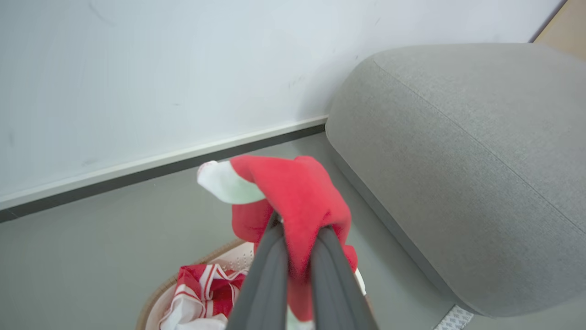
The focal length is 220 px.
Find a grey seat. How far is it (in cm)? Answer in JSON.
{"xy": [456, 124], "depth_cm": 36.0}
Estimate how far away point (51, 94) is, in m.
0.349
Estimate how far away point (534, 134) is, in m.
0.326
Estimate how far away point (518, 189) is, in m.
0.305
